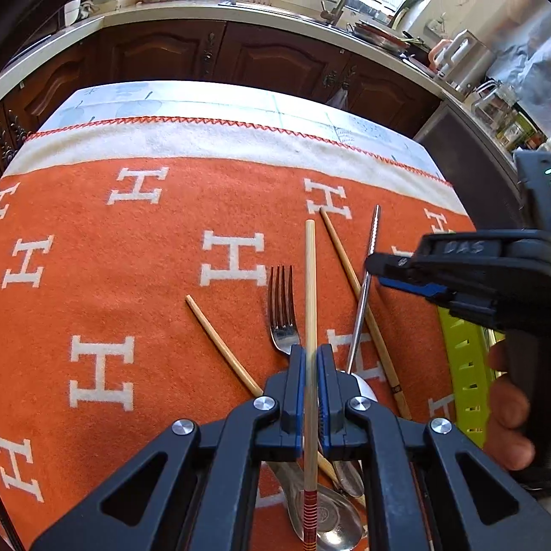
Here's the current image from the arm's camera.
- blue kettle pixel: No blue kettle in this image
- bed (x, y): No bed in view
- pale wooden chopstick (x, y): (310, 275)
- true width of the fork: 1.8 cm
